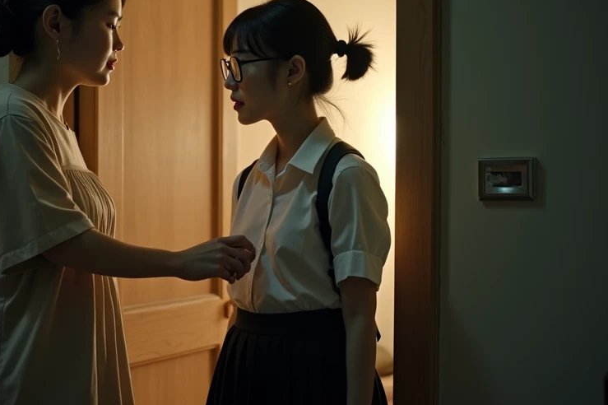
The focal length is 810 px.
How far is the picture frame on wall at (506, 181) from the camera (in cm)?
146.9
